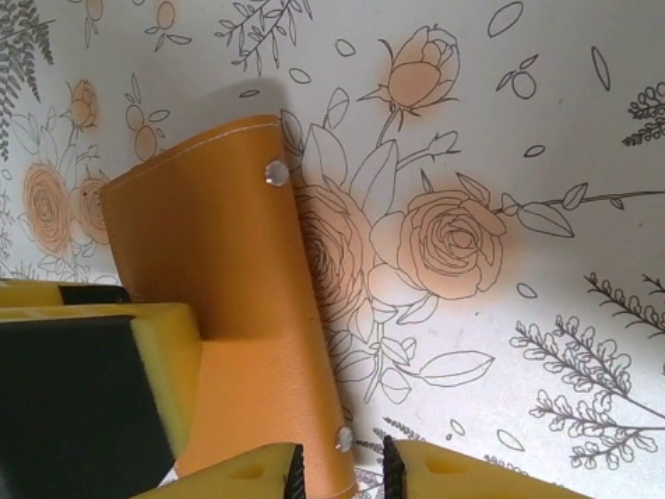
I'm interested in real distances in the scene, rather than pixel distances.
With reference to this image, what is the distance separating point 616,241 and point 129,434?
4.19 inches

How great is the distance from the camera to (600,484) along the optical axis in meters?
0.116

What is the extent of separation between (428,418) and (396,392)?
1.1cm

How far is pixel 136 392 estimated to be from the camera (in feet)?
0.376

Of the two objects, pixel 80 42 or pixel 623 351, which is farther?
pixel 80 42

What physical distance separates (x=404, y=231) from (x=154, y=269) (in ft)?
0.260

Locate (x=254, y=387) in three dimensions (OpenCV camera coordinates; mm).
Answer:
(-22, 38, 151)

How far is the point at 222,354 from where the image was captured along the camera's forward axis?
0.155 metres

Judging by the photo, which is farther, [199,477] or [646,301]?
[646,301]

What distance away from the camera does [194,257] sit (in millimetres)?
153

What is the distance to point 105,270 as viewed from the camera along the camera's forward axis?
0.218 metres

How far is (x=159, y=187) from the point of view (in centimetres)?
15.7

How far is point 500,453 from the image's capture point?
12.9 cm

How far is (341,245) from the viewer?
5.74 inches

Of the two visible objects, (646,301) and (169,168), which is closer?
(646,301)

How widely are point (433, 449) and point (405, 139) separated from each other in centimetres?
7.2

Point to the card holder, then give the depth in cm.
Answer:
(222,273), 14.8 cm

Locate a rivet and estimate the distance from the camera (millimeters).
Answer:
(344,439), 149 millimeters

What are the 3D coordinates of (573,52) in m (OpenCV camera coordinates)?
(0.046, -0.038, 0.104)
